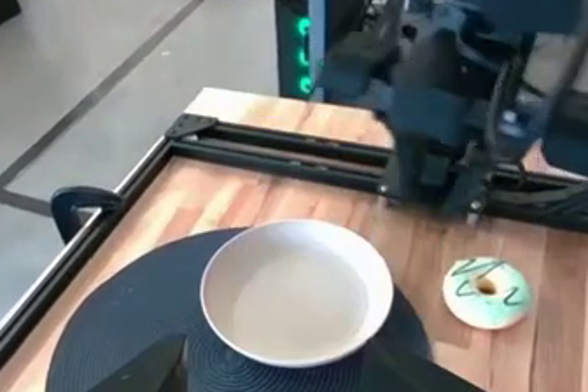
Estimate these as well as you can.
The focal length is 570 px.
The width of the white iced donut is 84 mm.
